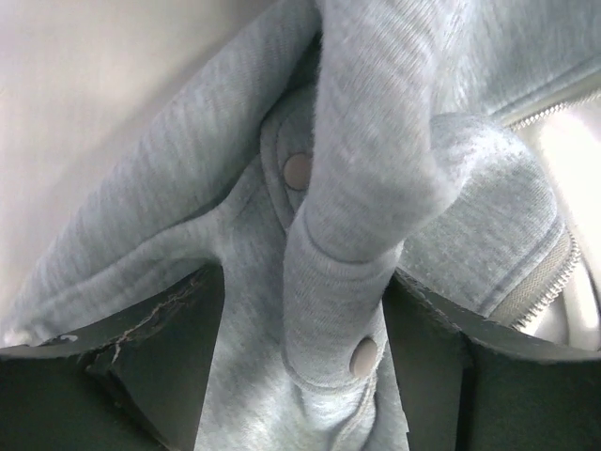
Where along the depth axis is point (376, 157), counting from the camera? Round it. It's 0.09 m away.
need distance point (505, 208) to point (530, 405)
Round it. About 0.09 m.
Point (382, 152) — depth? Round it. Its depth is about 0.09 m.
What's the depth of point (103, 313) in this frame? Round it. Looks like 0.12 m.
